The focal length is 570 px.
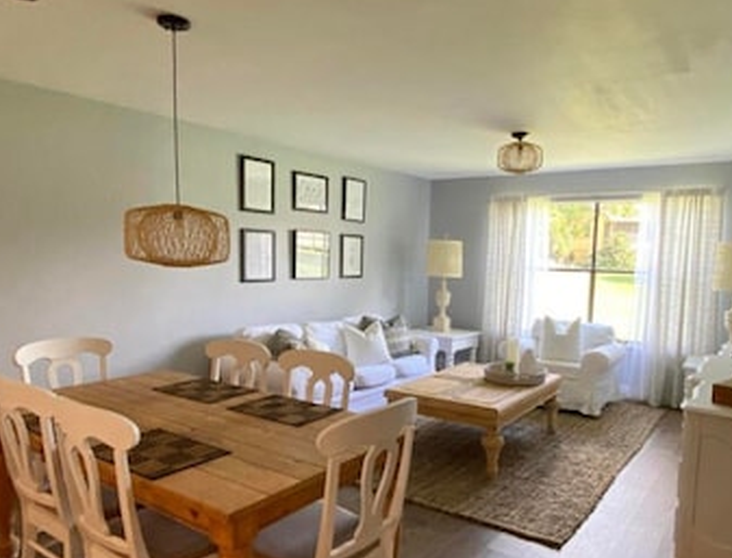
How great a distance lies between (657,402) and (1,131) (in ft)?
18.3

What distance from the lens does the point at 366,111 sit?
3.86m

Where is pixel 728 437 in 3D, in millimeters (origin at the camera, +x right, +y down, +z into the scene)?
(1432, 627, 2081)

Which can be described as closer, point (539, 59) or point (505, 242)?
point (539, 59)

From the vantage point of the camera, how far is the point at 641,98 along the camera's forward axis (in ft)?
10.6

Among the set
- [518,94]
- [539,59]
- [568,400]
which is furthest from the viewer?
[568,400]

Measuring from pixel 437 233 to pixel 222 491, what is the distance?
5.63 m

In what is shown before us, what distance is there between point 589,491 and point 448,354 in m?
2.95

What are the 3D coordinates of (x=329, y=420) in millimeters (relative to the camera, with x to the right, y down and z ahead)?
(-142, 603, 2385)

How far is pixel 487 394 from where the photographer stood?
4.00 m

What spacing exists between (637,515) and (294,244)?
140 inches

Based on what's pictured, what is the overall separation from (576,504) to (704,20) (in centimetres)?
247

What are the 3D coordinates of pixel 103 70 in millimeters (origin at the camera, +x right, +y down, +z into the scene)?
(-1342, -1060, 3254)

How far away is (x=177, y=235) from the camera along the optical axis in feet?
8.50

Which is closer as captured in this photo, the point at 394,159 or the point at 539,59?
the point at 539,59

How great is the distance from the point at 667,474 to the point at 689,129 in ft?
7.75

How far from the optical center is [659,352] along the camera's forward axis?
534cm

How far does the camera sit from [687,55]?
255 centimetres

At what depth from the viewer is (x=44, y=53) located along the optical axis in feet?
9.88

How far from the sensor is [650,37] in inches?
94.3

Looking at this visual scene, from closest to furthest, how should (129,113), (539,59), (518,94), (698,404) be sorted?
(698,404) → (539,59) → (518,94) → (129,113)

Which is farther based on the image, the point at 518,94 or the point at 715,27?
the point at 518,94

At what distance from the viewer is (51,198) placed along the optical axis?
3680mm
